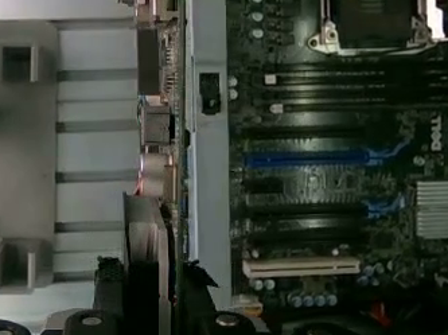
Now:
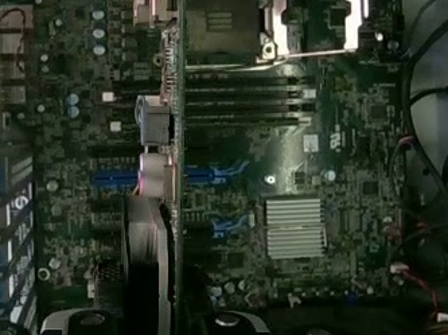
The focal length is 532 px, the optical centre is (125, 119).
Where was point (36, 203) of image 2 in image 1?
hidden
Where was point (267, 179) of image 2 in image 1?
[415, 161]
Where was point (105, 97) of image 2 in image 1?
[268, 79]
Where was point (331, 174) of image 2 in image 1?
out of view
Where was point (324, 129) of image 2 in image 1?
out of view
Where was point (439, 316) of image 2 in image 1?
out of view
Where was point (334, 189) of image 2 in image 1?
out of view
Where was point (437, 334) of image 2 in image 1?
out of view
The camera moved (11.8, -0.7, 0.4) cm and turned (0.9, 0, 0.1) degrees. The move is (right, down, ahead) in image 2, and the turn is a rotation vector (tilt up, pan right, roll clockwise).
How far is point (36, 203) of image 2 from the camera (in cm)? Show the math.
Match in image 1: hidden, so can't triangulate
Depth ≈ 40.1 cm
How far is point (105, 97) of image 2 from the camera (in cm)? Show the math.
Match in image 1: (268, 79)
Lens distortion: small
Corrected for the turn = (268, 79) rotated by (-0.9, 0, -0.1) degrees = (268, 87)
Parallax in x = 268 - 105 = 163 px
Pixels from centre = 268 - 125 = 143 px
Depth = (focal length × move right - pixels from centre × move ahead) / parallax = (532 × 11.8 - 143 × 0.4) / 163 = (6277.6 - 57.2) / 163 = 6220.4 / 163 = 38.2 cm
